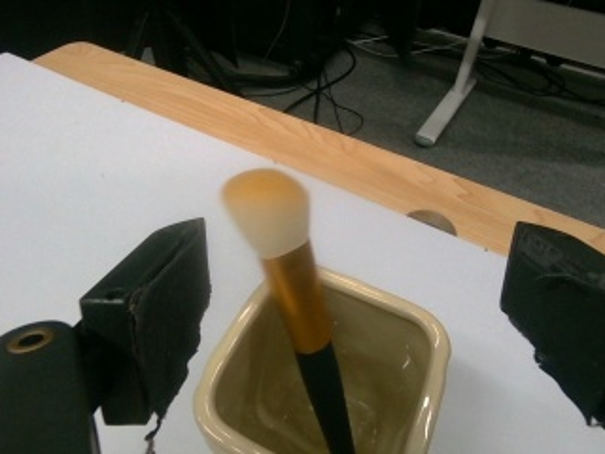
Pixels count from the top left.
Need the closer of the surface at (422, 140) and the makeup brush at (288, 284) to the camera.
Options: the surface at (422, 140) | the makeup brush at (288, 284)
the makeup brush at (288, 284)
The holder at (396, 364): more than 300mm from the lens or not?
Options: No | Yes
No
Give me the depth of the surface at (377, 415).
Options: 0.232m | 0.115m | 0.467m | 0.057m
0.232m
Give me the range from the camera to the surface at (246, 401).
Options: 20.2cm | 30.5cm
20.2cm
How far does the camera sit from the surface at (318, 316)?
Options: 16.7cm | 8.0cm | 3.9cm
16.7cm
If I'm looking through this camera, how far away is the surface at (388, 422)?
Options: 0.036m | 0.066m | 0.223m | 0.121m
0.223m
